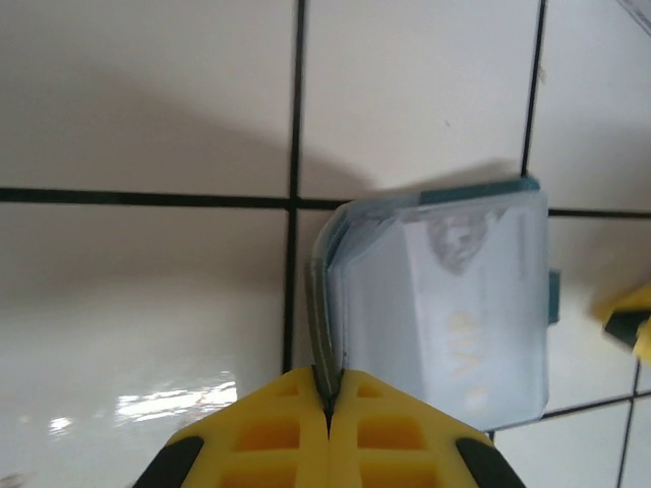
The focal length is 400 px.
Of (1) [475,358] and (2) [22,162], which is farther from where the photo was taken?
(1) [475,358]

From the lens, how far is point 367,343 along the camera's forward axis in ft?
0.463

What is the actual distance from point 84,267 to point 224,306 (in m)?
0.042

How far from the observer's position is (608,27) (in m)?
0.172

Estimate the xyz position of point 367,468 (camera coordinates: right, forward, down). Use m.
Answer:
(0.006, 0.056, 0.031)

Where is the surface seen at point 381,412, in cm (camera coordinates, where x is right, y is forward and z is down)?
(1.0, 7.1, 2.9)

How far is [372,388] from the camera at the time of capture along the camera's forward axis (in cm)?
8.1

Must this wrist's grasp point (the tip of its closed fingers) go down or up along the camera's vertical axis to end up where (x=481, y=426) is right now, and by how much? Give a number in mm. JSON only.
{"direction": "down", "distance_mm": 40}

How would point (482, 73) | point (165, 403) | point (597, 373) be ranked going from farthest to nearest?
point (597, 373) → point (482, 73) → point (165, 403)

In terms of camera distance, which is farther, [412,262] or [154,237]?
[412,262]

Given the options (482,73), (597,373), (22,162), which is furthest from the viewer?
(597,373)

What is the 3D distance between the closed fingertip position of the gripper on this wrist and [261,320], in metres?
0.050

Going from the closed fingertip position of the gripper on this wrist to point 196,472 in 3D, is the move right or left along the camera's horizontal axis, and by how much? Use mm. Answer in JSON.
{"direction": "left", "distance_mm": 19}

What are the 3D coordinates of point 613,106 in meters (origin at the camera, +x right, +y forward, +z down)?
(0.132, 0.181, -0.064)

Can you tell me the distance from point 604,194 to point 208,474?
0.206 meters

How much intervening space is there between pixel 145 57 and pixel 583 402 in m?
0.246

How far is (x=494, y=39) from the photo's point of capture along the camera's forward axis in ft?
0.501

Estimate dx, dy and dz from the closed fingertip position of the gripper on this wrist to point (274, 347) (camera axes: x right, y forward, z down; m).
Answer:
(-0.019, 0.047, 0.001)

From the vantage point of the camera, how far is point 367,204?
14.4 cm

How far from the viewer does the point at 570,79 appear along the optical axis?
0.555 feet

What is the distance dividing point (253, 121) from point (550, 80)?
0.414 ft

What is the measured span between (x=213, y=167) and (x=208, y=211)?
0.55 inches

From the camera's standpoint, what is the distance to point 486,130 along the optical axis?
15.8 cm

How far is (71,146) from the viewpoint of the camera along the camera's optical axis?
11.0 centimetres

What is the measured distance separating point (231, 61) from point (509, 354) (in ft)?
0.485

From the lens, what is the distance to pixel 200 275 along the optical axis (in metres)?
0.128

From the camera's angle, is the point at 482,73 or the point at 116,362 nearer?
the point at 116,362
